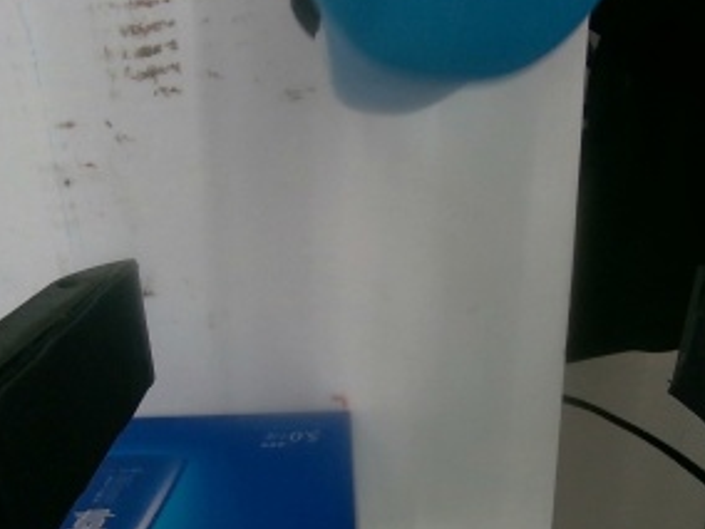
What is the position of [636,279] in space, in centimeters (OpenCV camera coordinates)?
(22.9, 1.2, 43.1)

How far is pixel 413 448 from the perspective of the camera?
0.353 metres

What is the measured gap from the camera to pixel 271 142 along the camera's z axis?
0.299 meters

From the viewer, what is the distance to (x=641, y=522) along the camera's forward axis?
1203mm

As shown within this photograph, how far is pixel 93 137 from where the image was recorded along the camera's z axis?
29.5cm

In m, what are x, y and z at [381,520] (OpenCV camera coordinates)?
(0.020, 0.175, 0.367)

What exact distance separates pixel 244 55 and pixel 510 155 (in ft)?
0.515

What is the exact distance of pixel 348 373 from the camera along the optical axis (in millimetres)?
337

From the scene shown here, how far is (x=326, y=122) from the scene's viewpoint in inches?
11.71

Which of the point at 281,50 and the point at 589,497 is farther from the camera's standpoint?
the point at 589,497

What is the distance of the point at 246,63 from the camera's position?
0.288 meters

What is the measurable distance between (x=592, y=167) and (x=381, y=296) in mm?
231

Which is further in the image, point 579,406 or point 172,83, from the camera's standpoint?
point 579,406

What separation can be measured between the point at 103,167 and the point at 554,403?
1.019 ft

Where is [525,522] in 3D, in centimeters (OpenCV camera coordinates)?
(12.0, 17.9, 37.2)

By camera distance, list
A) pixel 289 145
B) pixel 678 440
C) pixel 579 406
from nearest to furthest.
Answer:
1. pixel 289 145
2. pixel 579 406
3. pixel 678 440

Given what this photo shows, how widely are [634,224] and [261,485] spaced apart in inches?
13.43

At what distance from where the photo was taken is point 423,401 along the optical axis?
34.4 centimetres

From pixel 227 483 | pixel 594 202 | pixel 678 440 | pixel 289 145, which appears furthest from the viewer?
pixel 678 440

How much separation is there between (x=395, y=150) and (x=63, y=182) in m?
0.188

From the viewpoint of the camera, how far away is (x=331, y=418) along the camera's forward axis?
334 millimetres

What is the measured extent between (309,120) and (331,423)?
7.06 inches

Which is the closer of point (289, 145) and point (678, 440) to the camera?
point (289, 145)
